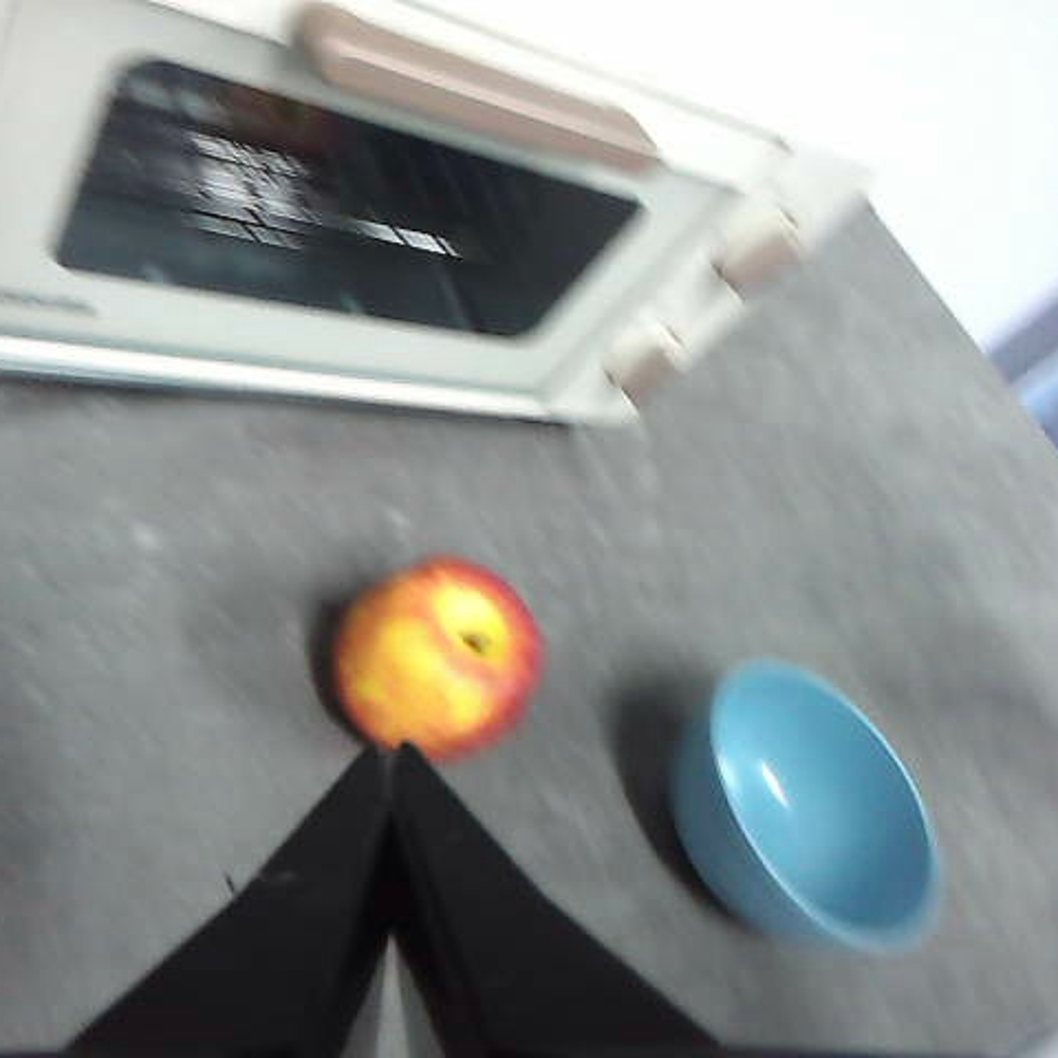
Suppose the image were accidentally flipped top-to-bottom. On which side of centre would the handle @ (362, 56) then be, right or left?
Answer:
left
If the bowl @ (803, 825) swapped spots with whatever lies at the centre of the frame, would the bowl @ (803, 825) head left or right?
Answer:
left
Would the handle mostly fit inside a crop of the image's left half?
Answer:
yes
